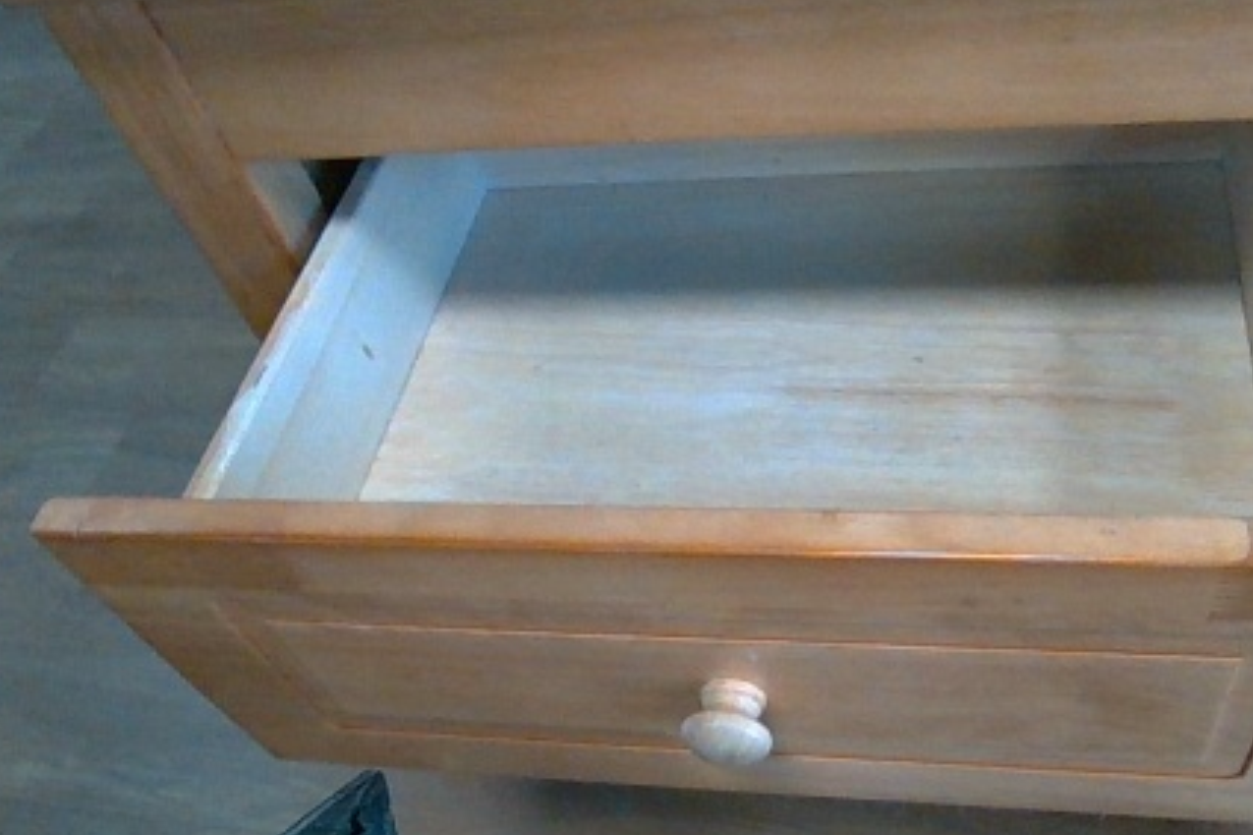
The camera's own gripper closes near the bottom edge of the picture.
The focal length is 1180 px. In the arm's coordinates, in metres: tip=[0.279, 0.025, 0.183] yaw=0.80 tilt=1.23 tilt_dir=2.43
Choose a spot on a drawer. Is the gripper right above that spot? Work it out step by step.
Drawer: at (791, 662)
Spot straight below the gripper: below the picture
Error right in the picture ≈ -0.027 m
Error up in the picture ≈ 0.133 m
Picture right, in the arm's axes = (cos(yaw), sin(yaw)) = (cos(0.80), sin(0.80)) = (0.697, 0.717)
Picture up, in the arm's axes = (-sin(yaw), cos(yaw)) = (-0.717, 0.697)
Move = error right × picture right + error up × picture up = -0.027 × (0.697, 0.717) + 0.133 × (-0.717, 0.697) = (-0.114, 0.073) m
New position = tip + move = (0.279, 0.025) + (-0.114, 0.073) = (0.165, 0.098) m
Distance to move = √((-0.114)² + 0.073²) = 0.135 m
Lined up (within 0.02 m)? 0.135 ≥ 0.02, so no
